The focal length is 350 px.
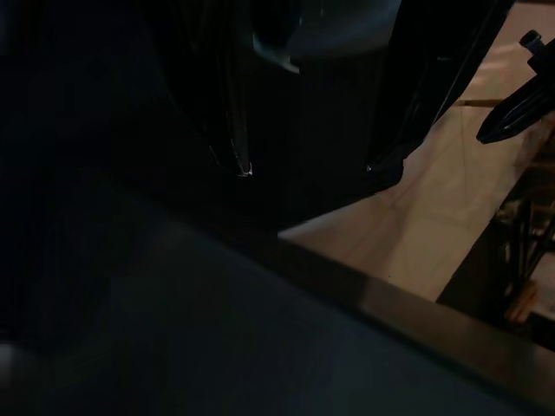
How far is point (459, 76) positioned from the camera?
70mm

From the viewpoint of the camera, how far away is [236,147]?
9.2 cm

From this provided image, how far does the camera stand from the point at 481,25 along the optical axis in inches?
2.45
